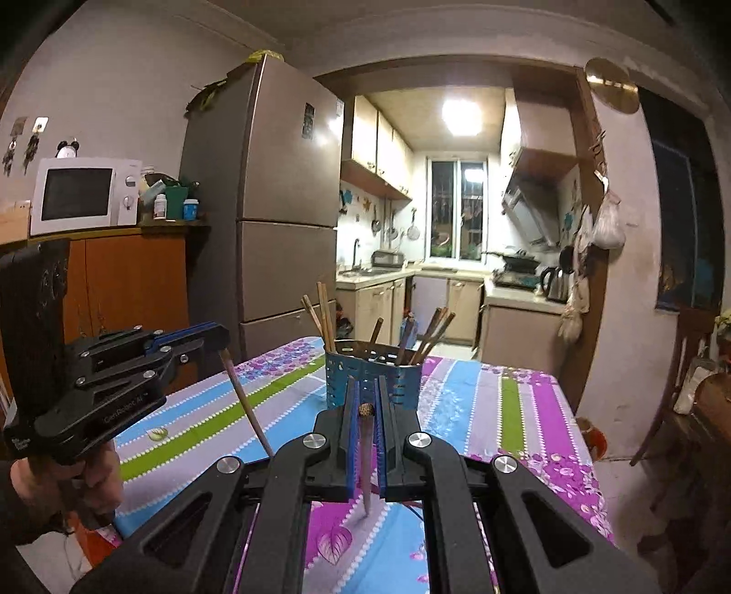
Query: Where in the image do you see a desk, and how far from the camera (in centimeters)?
Result: (525, 411), 46.1 centimetres
Query: the depth at pixel (592, 381)? Use a full sentence.
Result: The distance between the lens and pixel (592, 381) is 100.7 centimetres.
Query: Which is nearer to the camera, would you say: pixel (349, 185) or pixel (122, 325)? Use a full sentence.
Result: Checking pixel (349, 185) against pixel (122, 325), the one with less depth is pixel (122, 325).
